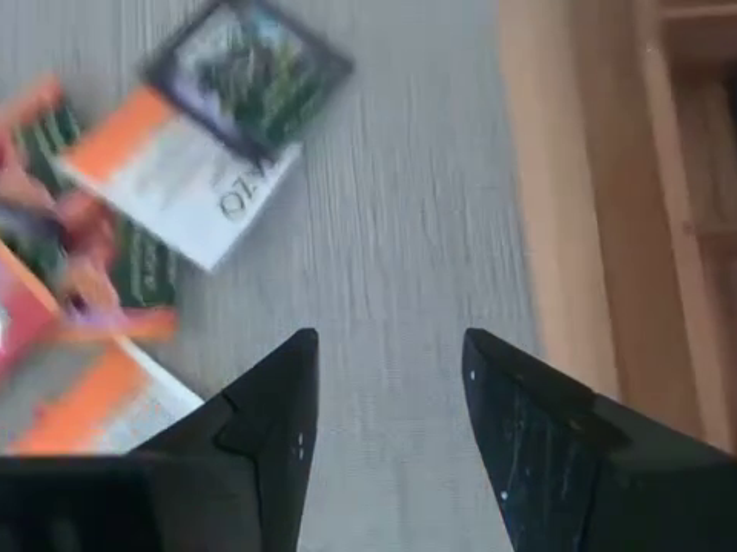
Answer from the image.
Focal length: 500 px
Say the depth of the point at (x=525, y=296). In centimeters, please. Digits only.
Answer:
20.4
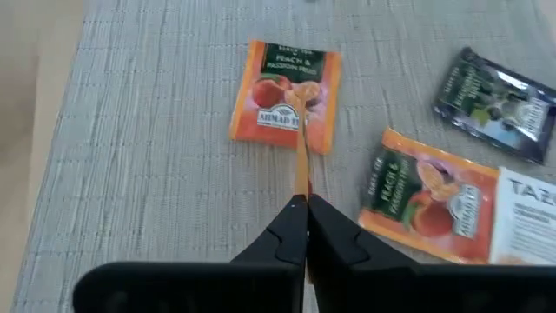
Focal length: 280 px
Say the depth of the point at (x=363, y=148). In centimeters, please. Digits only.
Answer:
17.4
